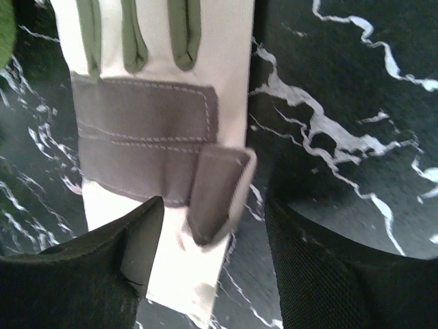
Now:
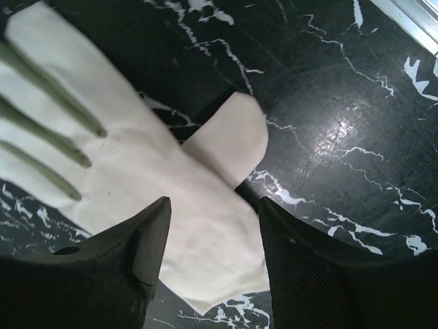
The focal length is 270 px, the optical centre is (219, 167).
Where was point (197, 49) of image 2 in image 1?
out of view
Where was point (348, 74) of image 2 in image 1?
out of view
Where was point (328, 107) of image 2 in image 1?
out of view
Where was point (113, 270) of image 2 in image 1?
on the gripper
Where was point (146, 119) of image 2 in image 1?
out of view
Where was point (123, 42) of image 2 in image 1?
out of view
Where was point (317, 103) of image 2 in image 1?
out of view
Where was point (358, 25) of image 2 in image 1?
out of view
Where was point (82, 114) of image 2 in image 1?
out of view
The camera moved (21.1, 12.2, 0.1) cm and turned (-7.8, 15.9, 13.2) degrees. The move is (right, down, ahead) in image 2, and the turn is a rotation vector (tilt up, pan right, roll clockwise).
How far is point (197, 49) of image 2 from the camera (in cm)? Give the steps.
Same point in image 1: out of view, so can't triangulate
Depth ≈ 15.7 cm
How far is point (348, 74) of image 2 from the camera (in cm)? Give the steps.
Same point in image 1: out of view, so can't triangulate
Depth ≈ 15.4 cm
